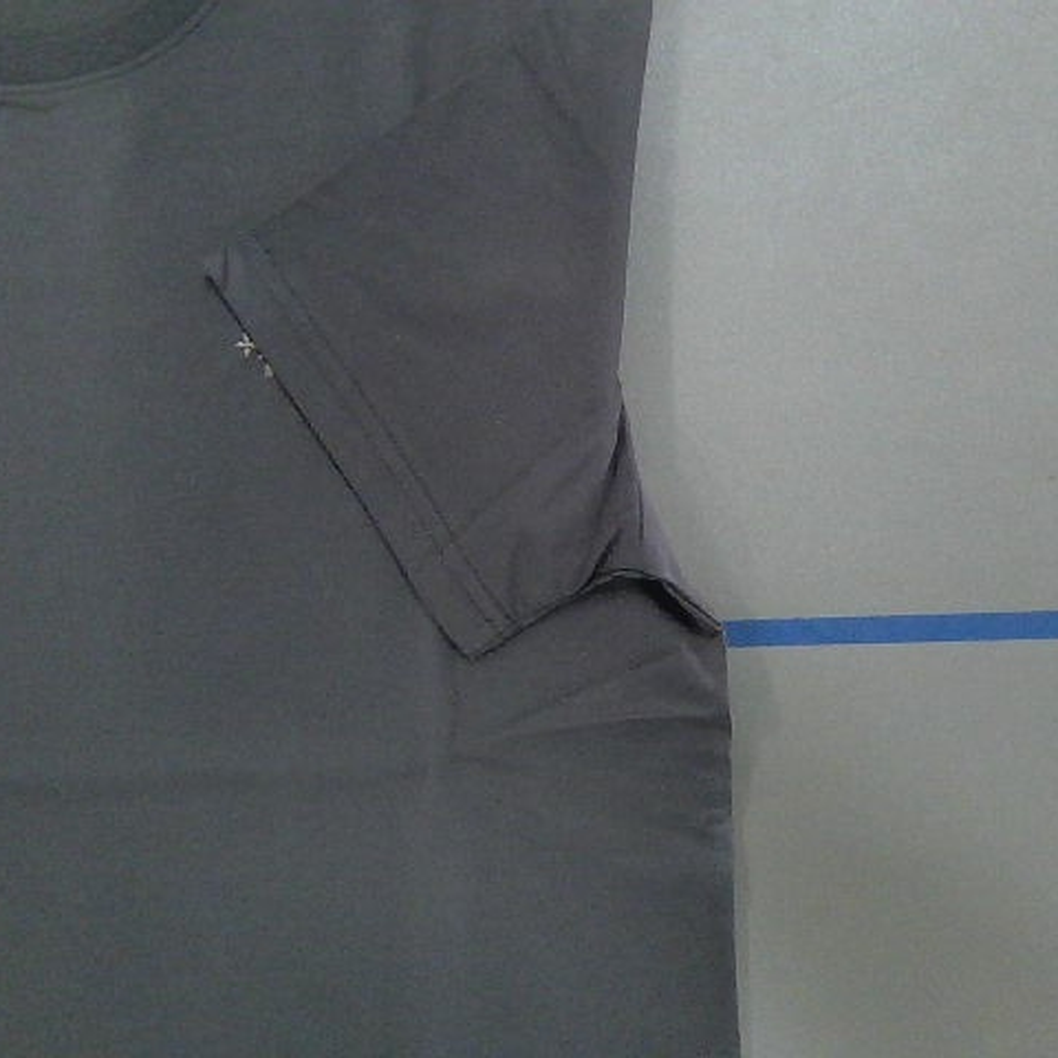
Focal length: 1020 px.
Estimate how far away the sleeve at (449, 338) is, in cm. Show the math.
Physical size ≈ 19.8 cm
Endpoints: (422, 103), (485, 651)
Size in the image = √((485 - 422)² + (651 - 103)²) = 552 px
Distance = focal length × physical size / size in the image = 1020 × 19.8 / 552 = 36.6 cm
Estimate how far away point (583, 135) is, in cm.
35.7
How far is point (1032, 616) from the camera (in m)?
0.361
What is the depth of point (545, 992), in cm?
37.3
